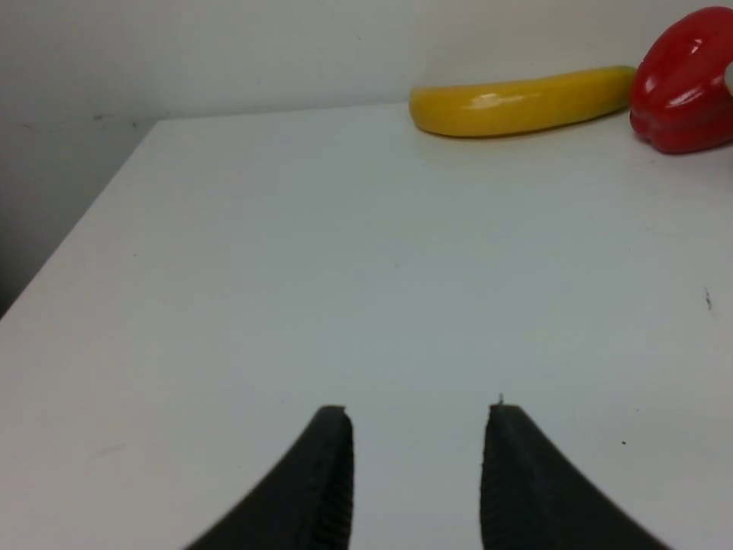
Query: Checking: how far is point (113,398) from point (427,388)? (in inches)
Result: It's about 5.8 inches.
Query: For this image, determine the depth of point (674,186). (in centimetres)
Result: It's 41.6 centimetres away.
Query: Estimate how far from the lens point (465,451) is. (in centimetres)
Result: Somewhere near 27.9 centimetres.
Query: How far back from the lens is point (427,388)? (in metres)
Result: Looks like 0.309 metres.
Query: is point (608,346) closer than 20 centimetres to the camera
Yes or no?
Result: No
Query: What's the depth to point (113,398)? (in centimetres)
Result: Its depth is about 33.2 centimetres.
